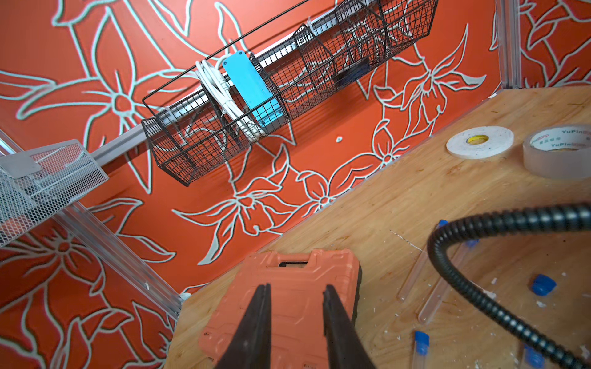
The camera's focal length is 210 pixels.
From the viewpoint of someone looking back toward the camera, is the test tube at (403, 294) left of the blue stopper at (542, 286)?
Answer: no
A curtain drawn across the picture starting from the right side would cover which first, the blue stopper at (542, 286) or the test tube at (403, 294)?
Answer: the blue stopper
